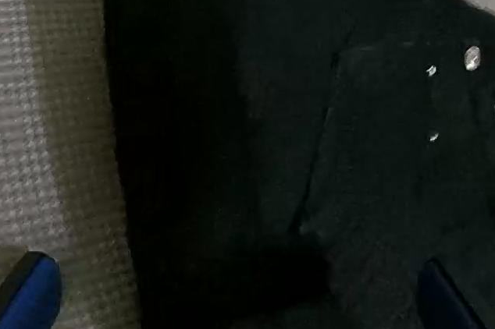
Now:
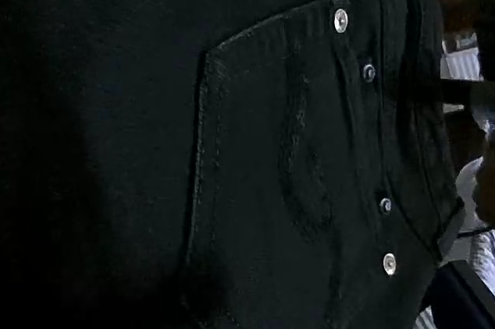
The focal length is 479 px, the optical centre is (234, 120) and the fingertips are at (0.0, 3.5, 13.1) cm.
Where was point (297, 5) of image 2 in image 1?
[428, 37]
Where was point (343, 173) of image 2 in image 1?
[473, 194]
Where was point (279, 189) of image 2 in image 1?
[403, 191]
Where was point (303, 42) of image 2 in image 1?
[434, 69]
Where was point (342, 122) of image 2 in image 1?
[473, 147]
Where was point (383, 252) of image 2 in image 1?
out of view
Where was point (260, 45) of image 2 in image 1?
[391, 61]
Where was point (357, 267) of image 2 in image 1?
[484, 285]
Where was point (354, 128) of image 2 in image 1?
[485, 156]
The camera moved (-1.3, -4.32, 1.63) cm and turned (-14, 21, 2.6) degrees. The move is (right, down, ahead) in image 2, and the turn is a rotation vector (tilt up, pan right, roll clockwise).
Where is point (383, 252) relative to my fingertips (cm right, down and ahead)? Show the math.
Match in image 1: out of view, so can't triangulate
Depth by eye ≈ 19.7 cm
Right of the camera ≈ 6.5 cm
Down from the camera ≈ 5.8 cm
From the fingertips = (right, down, depth) − fingertips = (6.5, 5.8, 19.7) − (0.0, 3.5, 13.1) = (6.5, 2.3, 6.6) cm
Would closing now pinch that exact spot? no
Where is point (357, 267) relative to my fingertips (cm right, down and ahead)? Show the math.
Match in image 1: (484, 285)
Lens distortion: too large to triangulate
Depth by eye ≈ 17.8 cm
Right of the camera ≈ 4.9 cm
Down from the camera ≈ 5.8 cm
From the fingertips = (right, down, depth) − fingertips = (4.9, 5.8, 17.8) − (0.0, 3.5, 13.1) = (4.9, 2.3, 4.7) cm
Would closing now pinch that exact spot? no
